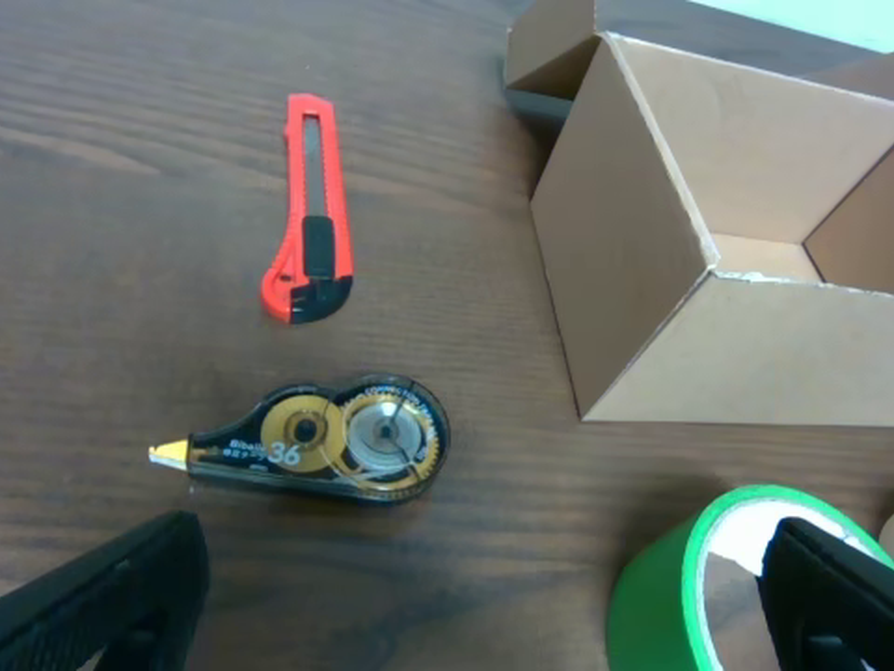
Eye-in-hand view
### Of the two upright gridlines in a rule-of-thirds overlay, which one, right or left, is closer to the box at [734, 282]?
right

### For a grab at the centre of this view, which way should the robot correct to get the green roll at [660, 640], left or right?
right

